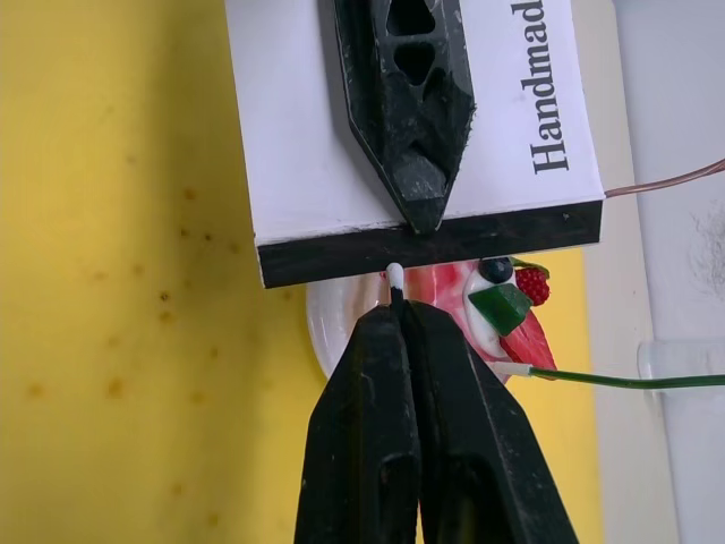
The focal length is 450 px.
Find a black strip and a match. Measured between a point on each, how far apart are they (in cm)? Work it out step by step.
Black strip: at (431, 243), depth ~ 12.1 cm
Match: at (395, 280), depth ~ 11.0 cm
Offset in the image plane ~ 1.4 cm
Depth offset = 12.1 - 11.0 = 1.1 cm
Straight-line distance = sqrt(offset in the image plane**2 + depth offset**2) = sqrt(1.4**2 + 1.1**2) = 1.8 cm
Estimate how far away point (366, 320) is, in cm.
8.4
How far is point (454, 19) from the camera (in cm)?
10.8
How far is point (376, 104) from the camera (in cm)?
10.9
